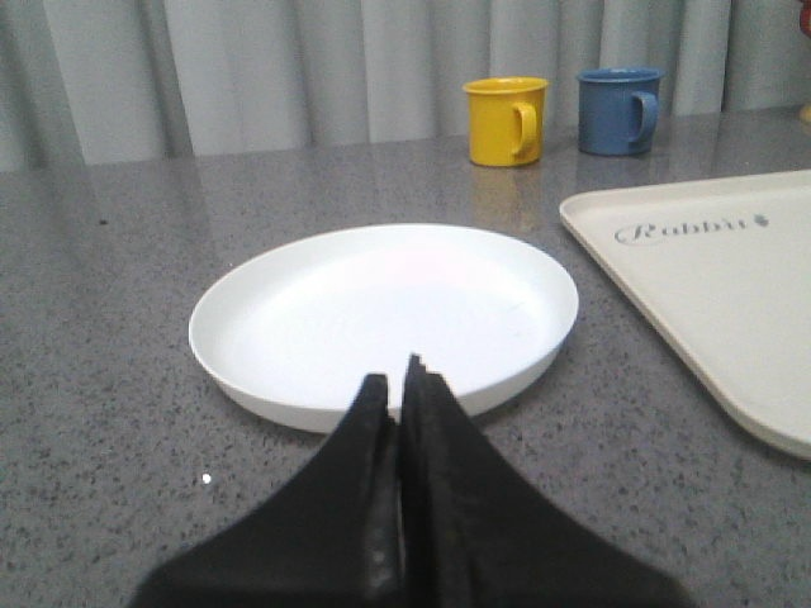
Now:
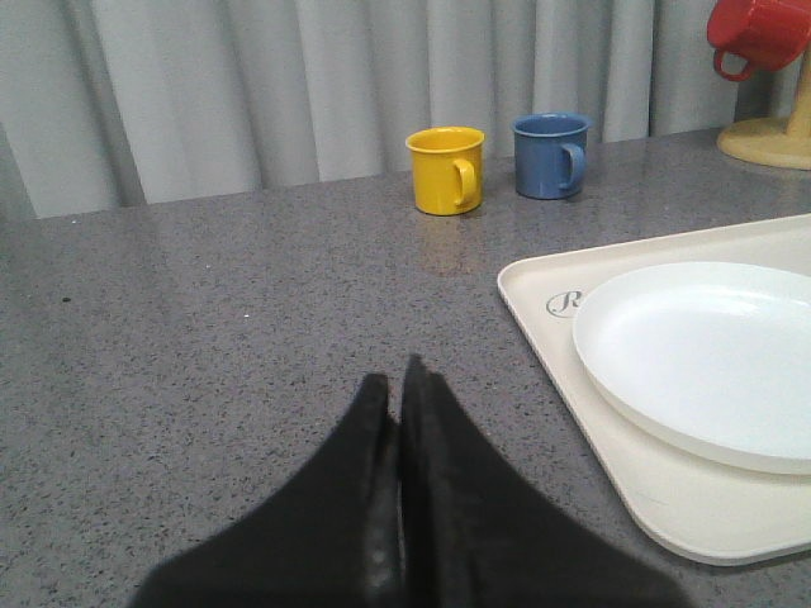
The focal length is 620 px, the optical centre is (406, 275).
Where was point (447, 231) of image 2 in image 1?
[503, 179]
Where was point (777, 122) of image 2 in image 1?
out of view
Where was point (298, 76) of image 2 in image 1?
[354, 29]
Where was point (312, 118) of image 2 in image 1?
[366, 74]
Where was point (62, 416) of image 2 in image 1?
[84, 310]
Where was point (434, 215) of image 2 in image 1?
[488, 167]
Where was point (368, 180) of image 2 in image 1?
[420, 142]
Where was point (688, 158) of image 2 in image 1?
[769, 127]
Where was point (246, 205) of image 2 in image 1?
[293, 158]
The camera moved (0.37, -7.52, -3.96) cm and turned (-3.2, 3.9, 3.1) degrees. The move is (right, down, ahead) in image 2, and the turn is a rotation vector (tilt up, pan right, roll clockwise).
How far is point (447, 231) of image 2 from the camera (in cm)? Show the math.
In image 1: (503, 179)
Lens distortion: small
Corrected for the turn = (503, 179) rotated by (3.2, -3.9, -3.1) degrees = (455, 140)
Shift in y = 140 - 231 = -91 px
Pixels from centre = 140 - 275 = -135 px
Depth = (focal length · move down - pixels from centre · move ahead) / shift = (620 · (-7.52) - (-135) · (-3.96)) / (-91) = (-4662.4 - 534.6) / (-91) = -5197 / (-91) = 57.1 cm
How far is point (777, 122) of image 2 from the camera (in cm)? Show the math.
In image 1: out of view, so can't triangulate
Depth ≈ 73.6 cm
